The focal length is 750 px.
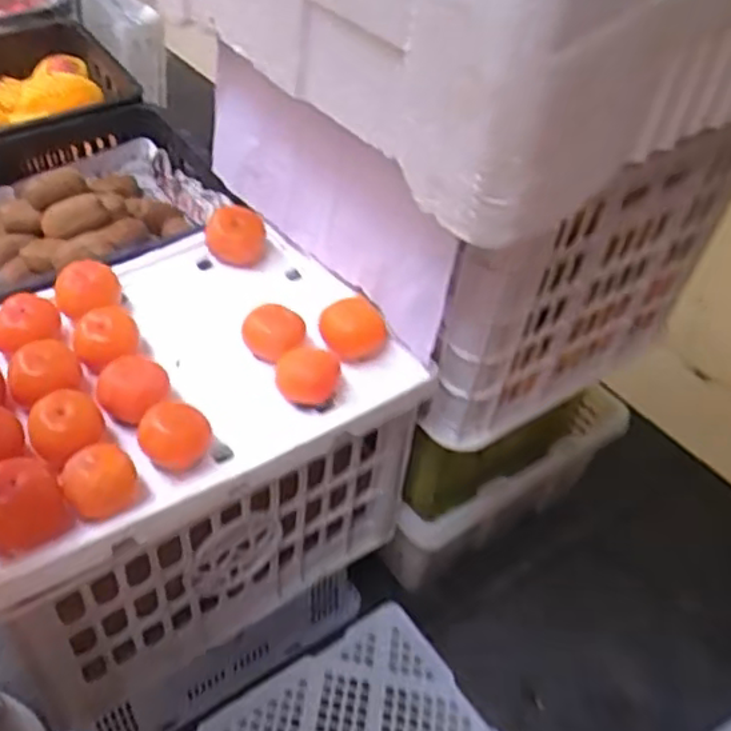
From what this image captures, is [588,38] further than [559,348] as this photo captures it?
No

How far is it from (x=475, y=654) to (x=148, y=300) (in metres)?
0.589

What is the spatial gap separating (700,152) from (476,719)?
0.533m

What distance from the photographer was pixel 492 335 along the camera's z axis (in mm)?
647

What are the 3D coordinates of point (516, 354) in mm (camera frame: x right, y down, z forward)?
(128, -13, 694)

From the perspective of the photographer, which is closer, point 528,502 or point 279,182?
point 279,182

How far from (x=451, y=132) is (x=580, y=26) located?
0.094m

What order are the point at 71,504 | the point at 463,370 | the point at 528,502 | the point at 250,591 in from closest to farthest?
the point at 71,504
the point at 463,370
the point at 250,591
the point at 528,502

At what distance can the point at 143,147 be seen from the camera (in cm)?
105.5

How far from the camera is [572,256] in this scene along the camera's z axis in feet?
2.084

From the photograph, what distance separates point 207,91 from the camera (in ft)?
7.794

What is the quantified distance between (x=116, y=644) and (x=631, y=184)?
0.586m

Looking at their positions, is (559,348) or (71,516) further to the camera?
(559,348)

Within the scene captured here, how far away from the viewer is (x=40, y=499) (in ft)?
1.782

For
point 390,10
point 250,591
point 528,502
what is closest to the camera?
point 390,10

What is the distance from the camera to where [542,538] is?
111.9 cm

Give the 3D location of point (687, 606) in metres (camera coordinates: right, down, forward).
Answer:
(0.408, 0.309, 1.087)

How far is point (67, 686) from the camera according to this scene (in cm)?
68.0

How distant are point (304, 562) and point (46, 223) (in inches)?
21.04

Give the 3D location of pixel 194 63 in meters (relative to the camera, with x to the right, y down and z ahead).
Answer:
(-0.542, -0.958, 2.261)

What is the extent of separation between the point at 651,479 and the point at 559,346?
1.737ft

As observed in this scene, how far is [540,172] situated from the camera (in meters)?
0.465

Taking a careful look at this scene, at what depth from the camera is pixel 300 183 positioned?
75.8cm
